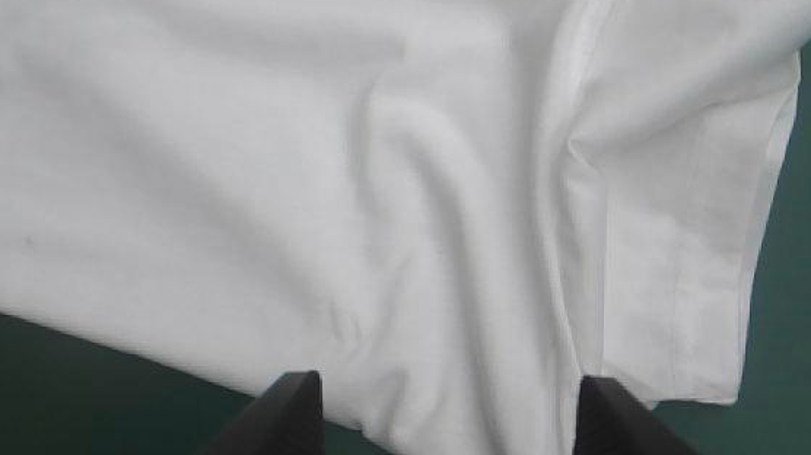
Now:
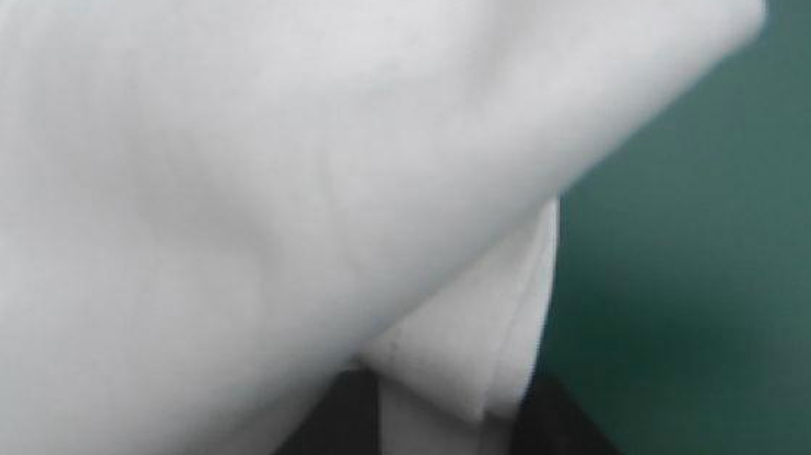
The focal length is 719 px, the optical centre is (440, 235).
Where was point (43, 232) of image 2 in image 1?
[575, 91]
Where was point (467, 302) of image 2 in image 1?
[762, 138]
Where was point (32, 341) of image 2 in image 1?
[565, 131]
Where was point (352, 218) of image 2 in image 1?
[716, 92]
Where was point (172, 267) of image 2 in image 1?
[628, 110]
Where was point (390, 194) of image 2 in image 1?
[734, 84]
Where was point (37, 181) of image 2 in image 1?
[576, 71]
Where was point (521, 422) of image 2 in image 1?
on the gripper
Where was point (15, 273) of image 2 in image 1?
[562, 104]
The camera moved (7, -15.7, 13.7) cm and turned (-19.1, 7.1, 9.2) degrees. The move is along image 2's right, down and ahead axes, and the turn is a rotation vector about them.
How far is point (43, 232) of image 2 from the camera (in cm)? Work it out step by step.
Match in image 1: (575, 91)
Lens distortion: small
Corrected for the turn = (575, 91) rotated by (19.1, -7.1, -9.2) degrees = (448, -198)
Disparity in y = -198 - 232 = -430 px
Pixels from centre = -198 - 235 = -433 px
Depth = (focal length * move down - pixels from centre * move ahead) / disparity = (719 * (-15.7) - (-433) * 13.7) / (-430) = (-11288.3 - (-5932.1)) / (-430) = -5356.2 / (-430) = 12.5 cm
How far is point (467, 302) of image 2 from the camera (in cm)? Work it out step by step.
Match in image 1: (762, 138)
Lens distortion: small
Corrected for the turn = (762, 138) rotated by (19.1, -7.1, -9.2) degrees = (650, -165)
Disparity in y = -165 - 302 = -467 px
Pixels from centre = -165 - 235 = -400 px
Depth = (focal length * move down - pixels from centre * move ahead) / disparity = (719 * (-15.7) - (-400) * 13.7) / (-467) = (-11288.3 - (-5480)) / (-467) = -5808.3 / (-467) = 12.4 cm
